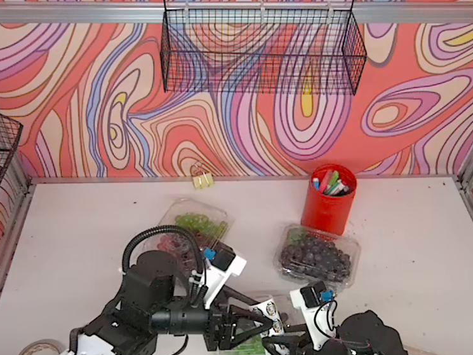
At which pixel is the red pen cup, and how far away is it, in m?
(330, 189), 1.069 m
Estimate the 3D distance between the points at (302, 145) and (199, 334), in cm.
66.3
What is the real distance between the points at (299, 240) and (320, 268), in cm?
9.0
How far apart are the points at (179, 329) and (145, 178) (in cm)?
67.0
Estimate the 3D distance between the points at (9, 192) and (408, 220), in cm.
101.9
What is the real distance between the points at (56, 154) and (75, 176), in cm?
8.2
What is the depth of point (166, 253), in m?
0.66
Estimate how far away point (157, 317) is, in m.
0.67
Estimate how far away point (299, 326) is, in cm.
73.6
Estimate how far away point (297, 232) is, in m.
1.05
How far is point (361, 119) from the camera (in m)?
1.14
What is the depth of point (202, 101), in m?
1.10
